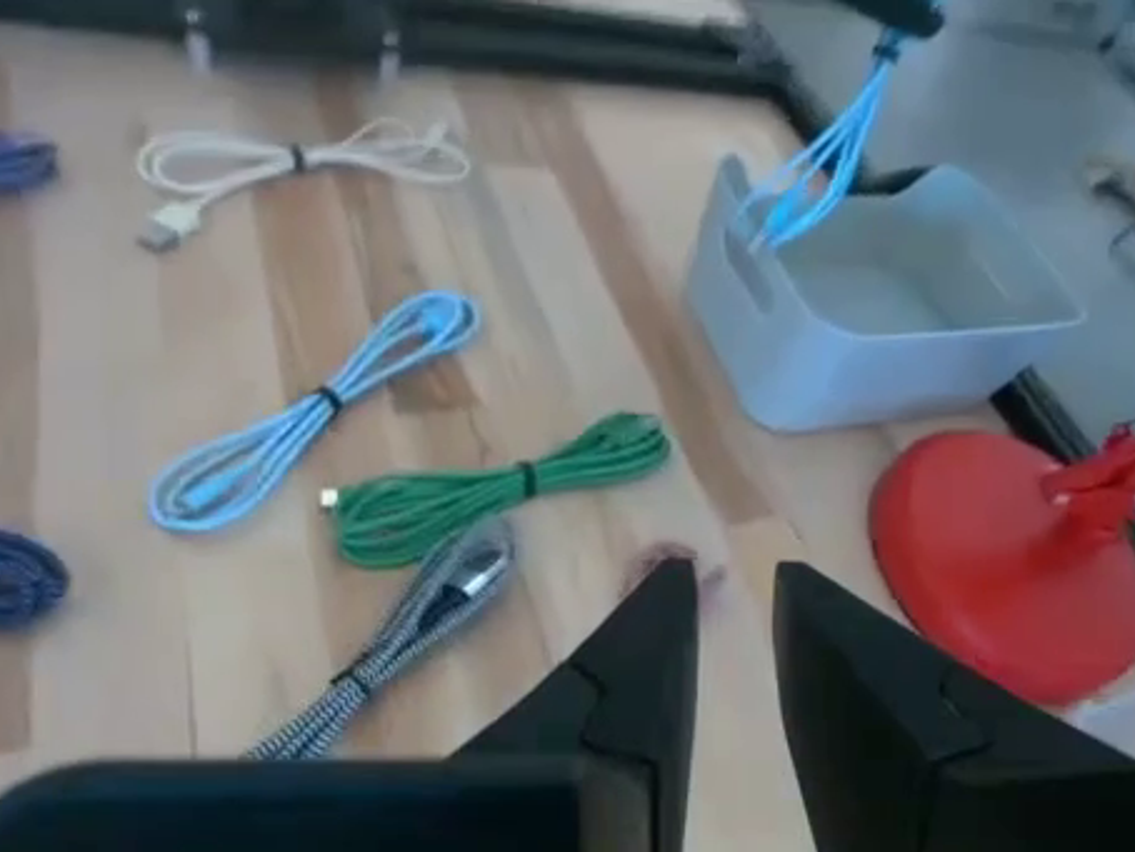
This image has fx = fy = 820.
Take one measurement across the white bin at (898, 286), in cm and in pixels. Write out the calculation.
True size: about 21.8 cm
Edge pixels: (688, 291), (1080, 309)
Size in the image = sqrt((1080 - 688)^2 + (309 - 291)^2) = 392 px
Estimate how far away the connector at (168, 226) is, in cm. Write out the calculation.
True size: about 3.1 cm
Edge pixels: (143, 247), (194, 206)
Size in the image = sqrt((194 - 143)^2 + (247 - 206)^2) = 65 px
Distance from the camera = focal length * true size / size in the image = 820 * 3.1 / 65 = 39.1 cm
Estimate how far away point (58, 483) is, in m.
0.300
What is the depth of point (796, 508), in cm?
40.6
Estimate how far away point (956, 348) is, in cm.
40.6
